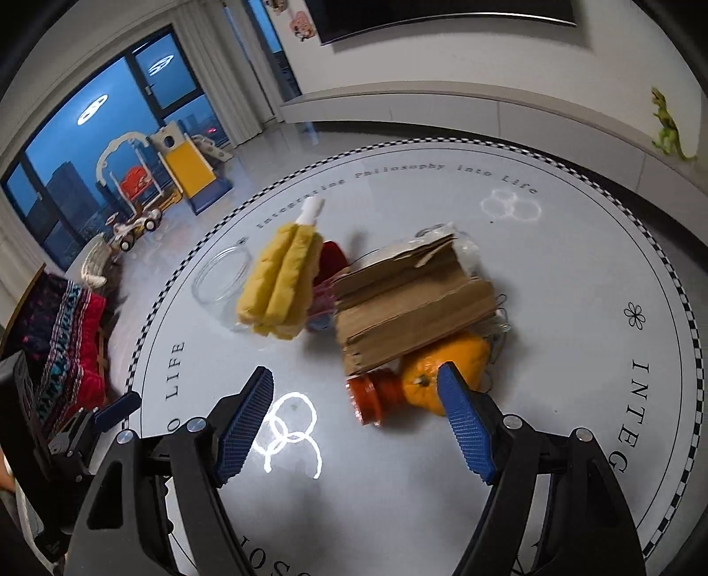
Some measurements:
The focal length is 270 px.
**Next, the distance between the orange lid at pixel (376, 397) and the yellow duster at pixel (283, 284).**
10.0 centimetres

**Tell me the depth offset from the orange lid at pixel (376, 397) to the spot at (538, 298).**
4.5 centimetres

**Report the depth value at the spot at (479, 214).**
28.1 centimetres

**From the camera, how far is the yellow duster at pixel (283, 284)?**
18.9 centimetres

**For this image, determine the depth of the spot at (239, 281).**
31.5 centimetres

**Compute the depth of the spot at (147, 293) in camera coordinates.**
123.5 centimetres

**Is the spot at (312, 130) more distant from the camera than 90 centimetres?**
yep

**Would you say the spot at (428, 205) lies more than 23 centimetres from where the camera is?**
yep

